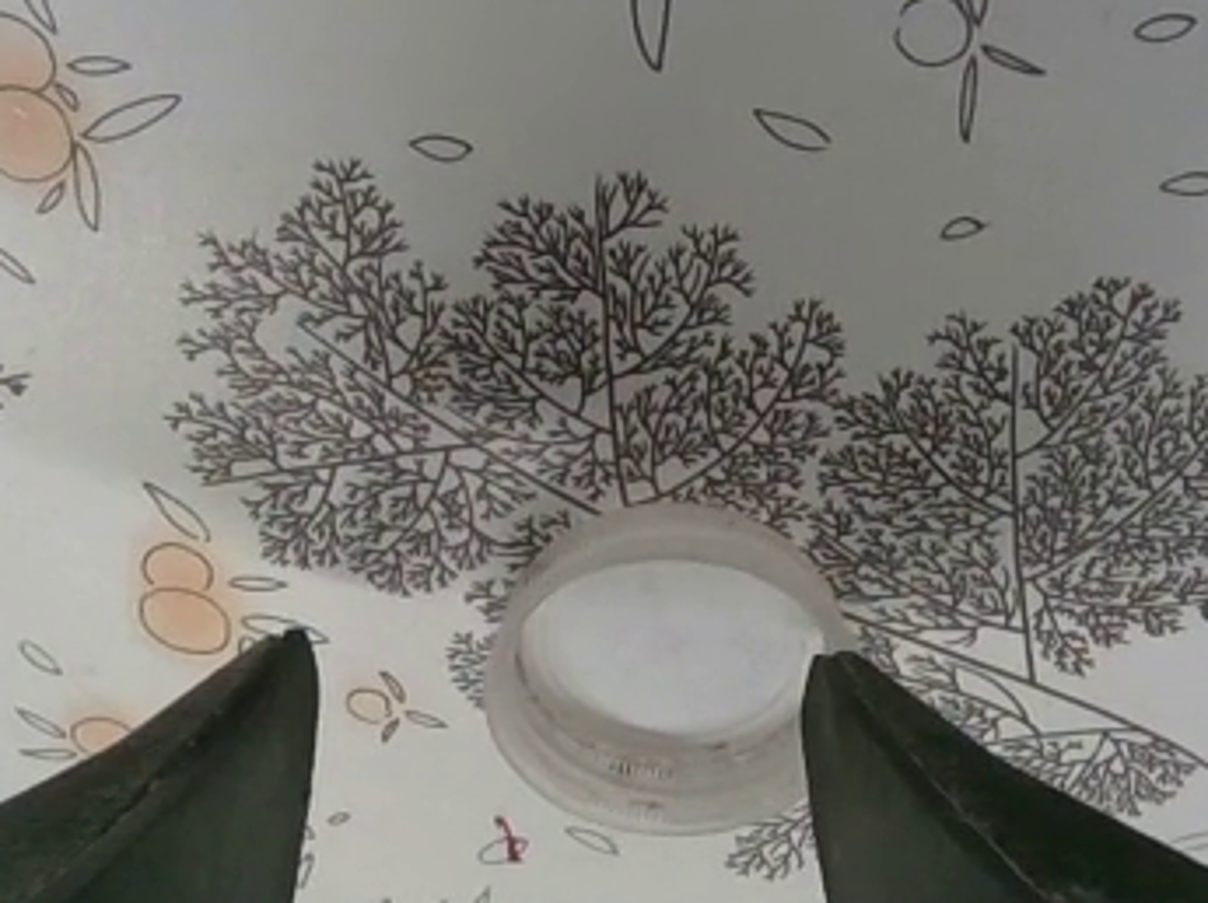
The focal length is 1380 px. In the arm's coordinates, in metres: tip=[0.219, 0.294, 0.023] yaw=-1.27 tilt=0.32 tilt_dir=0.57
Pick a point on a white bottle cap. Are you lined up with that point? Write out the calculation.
White bottle cap: at (663, 666)
Where the gripper would land: (569, 601)
Offset right in the picture ≈ 0.012 m
Offset up in the picture ≈ -0.010 m
Picture right, in the arm's axes = (cos(yaw), sin(yaw)) = (cos(-1.27), sin(-1.27)) = (0.296, -0.955)
Picture up, in the arm's axes = (-sin(yaw), cos(yaw)) = (0.955, 0.296)
Move = offset right × picture right + offset up × picture up = 0.012 × (0.296, -0.955) + (-0.010) × (0.955, 0.296) = (-0.006, -0.014) m
Target = tip + move = (0.219, 0.294) + (-0.006, -0.014) = (0.213, 0.280) m
Length of the move = √((-0.006)² + (-0.014)²) = 0.015 m
Lined up (within 0.02 m)? 0.015 < 0.02, so yes
